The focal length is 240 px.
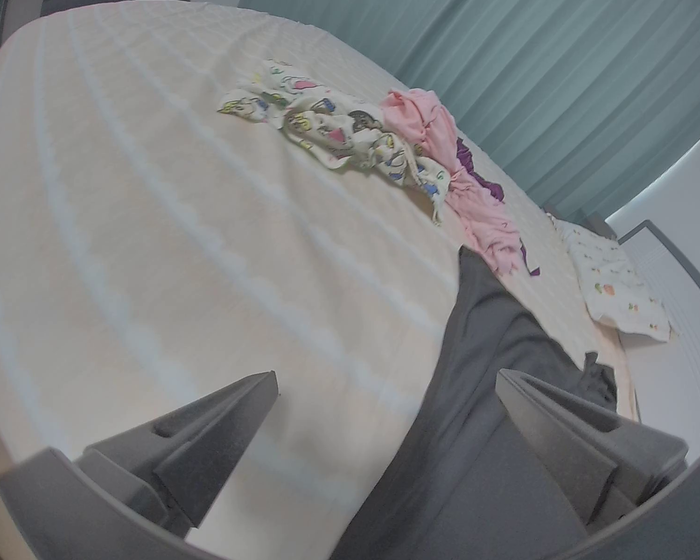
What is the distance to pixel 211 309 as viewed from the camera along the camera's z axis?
0.482 feet

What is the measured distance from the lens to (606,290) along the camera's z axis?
526 millimetres

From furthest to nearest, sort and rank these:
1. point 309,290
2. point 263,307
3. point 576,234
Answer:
point 576,234
point 309,290
point 263,307

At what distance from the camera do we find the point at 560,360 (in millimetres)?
301

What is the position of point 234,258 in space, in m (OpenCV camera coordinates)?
(-0.084, -0.014, 0.171)

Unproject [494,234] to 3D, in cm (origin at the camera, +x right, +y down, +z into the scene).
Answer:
(22.3, -6.9, 33.0)

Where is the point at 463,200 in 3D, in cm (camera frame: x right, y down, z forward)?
(19.2, -13.5, 37.1)

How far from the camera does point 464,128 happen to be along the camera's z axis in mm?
1192

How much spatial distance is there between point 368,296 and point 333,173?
0.16 m

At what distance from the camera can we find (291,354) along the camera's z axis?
0.517ft

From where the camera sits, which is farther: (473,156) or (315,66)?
(473,156)

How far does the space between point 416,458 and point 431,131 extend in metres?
0.38

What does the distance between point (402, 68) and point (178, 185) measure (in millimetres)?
1577

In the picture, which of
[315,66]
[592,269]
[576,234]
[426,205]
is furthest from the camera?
[576,234]

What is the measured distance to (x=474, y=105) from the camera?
1078 mm

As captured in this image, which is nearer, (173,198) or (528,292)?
(173,198)

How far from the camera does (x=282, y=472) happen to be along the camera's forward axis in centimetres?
11.8

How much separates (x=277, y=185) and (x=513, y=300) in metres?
0.33

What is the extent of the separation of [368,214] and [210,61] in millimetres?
373

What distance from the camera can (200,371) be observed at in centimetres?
12.7

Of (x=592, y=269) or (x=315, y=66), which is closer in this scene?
(x=315, y=66)

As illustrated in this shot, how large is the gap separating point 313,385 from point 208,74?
0.42m

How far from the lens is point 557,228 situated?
2.868ft
